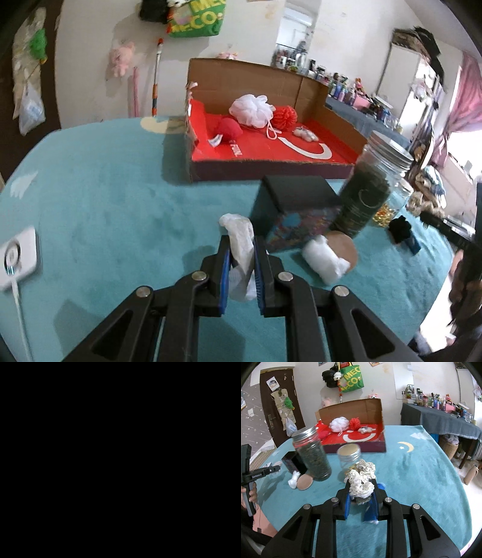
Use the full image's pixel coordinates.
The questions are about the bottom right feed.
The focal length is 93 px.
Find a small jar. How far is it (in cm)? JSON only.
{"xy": [348, 456], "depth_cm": 15.0}
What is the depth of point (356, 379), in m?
0.851
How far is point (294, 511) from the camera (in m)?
0.143
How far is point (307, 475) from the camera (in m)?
0.222
